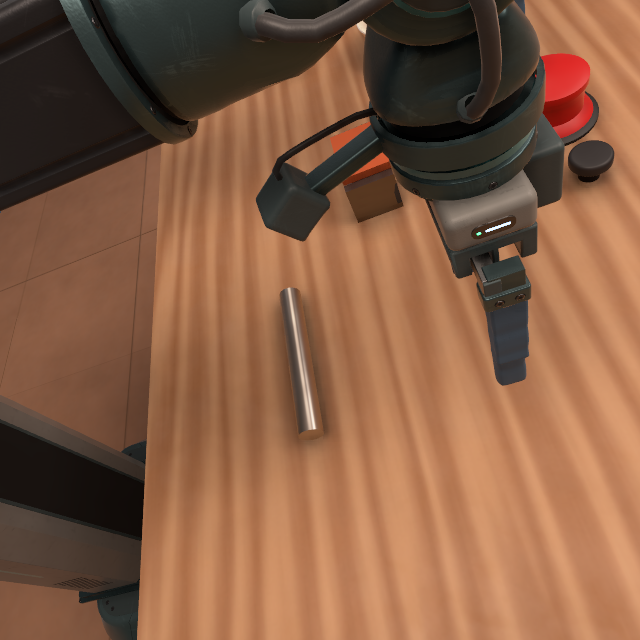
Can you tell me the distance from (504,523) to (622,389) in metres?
0.155

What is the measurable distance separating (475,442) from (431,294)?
0.557ft

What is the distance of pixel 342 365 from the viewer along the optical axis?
1.805ft

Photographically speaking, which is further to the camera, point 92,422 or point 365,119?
point 92,422

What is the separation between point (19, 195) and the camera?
0.191m

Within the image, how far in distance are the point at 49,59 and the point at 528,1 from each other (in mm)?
832

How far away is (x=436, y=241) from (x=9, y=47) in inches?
19.58

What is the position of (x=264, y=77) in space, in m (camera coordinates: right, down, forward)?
(-0.018, -0.079, 0.166)

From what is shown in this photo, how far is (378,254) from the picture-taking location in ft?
2.011

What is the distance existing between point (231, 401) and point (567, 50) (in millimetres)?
633

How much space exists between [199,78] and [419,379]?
1.316ft

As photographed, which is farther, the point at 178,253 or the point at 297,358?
the point at 178,253

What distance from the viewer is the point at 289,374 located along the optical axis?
567 millimetres

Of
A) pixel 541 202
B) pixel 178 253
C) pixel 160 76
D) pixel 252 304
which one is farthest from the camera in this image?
pixel 178 253

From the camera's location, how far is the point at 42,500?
87.3 cm

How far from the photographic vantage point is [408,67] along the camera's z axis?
17.1 cm

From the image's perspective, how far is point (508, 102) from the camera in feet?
0.622

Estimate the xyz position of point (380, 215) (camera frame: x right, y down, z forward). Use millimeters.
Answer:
(76, -132, 645)

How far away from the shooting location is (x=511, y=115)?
18.7cm

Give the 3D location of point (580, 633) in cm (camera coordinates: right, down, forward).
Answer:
(18.7, 22.5, 36.7)

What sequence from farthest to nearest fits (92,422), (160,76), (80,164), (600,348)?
(92,422)
(600,348)
(80,164)
(160,76)

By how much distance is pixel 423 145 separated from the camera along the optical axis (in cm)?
19.5

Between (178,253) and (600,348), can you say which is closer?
(600,348)
